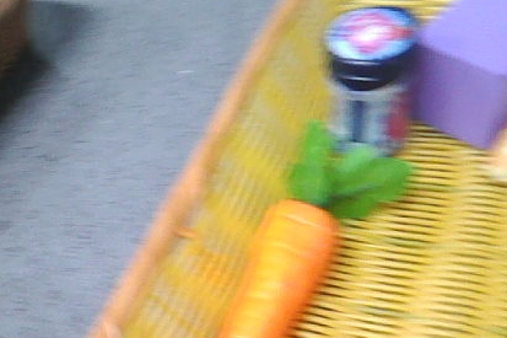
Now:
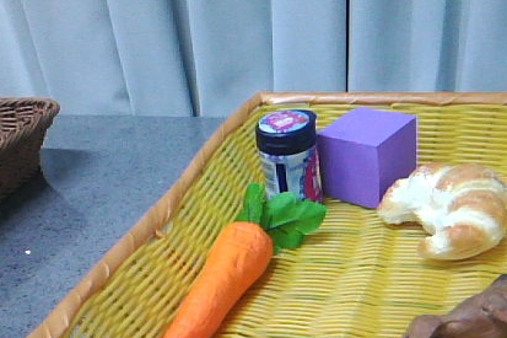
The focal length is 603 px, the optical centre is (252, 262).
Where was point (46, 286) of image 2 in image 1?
[41, 265]
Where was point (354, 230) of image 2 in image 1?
[449, 185]
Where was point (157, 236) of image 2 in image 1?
[182, 237]
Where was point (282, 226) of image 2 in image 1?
[352, 194]
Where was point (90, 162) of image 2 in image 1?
[91, 30]
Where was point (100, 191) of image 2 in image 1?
[105, 86]
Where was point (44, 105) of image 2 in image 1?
out of view
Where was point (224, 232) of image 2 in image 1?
[272, 221]
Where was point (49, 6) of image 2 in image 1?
out of view
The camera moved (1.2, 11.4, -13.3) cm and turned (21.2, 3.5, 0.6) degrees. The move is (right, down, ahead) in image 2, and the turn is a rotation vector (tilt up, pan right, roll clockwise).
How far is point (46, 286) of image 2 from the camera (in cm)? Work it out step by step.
In image 1: (41, 265)
Lens distortion: small
With the camera's turn undone = (41, 265) rotated by (-21.2, -3.5, -0.6) degrees = (-18, 505)
Parallax in y = 505 − 286 = 219 px
Pixels from centre = 505 − 262 = 243 px
Depth = (focal length × move down − pixels from centre × move ahead) ÷ parallax = (603 × 11.4 − 243 × (-13.3)) ÷ 219 = (6874.2 − (-3231.9)) ÷ 219 = 10106.1 ÷ 219 = 46.1 cm
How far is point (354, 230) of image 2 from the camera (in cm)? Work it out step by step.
In image 1: (449, 185)
Lens distortion: small
With the camera's turn undone = (449, 185) rotated by (-21.2, -3.5, -0.6) degrees = (413, 409)
Parallax in y = 409 − 230 = 179 px
Pixels from centre = 409 − 262 = 147 px
Depth = (focal length × move down − pixels from centre × move ahead) ÷ parallax = (603 × 11.4 − 147 × (-13.3)) ÷ 179 = (6874.2 − (-1955.1)) ÷ 179 = 8829.3 ÷ 179 = 49.3 cm
